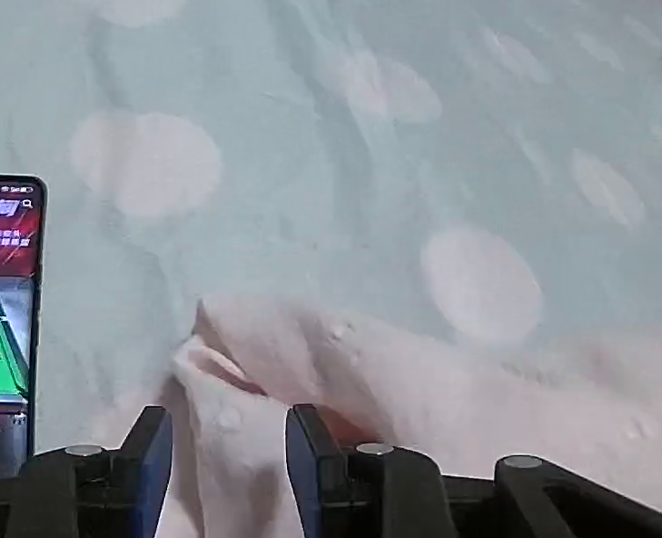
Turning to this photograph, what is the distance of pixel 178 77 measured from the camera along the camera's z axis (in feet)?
1.402

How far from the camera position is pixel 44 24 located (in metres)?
0.404

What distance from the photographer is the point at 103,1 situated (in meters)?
0.452

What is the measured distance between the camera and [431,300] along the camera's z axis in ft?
1.278

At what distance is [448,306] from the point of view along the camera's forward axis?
1.281ft

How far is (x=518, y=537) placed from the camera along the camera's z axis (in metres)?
0.085

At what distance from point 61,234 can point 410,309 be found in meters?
0.194

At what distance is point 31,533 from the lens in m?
0.074

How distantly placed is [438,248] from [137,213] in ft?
0.601

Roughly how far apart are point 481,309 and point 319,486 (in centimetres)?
30.3

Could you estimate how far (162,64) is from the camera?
0.429m

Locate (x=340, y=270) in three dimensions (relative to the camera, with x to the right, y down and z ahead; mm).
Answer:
(5, 1, 379)

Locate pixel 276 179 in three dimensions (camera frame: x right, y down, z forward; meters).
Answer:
(-0.032, -0.054, 0.405)

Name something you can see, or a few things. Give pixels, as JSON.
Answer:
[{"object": "pale pink garment", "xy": [550, 418]}]

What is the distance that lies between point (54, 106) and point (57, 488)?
322 millimetres
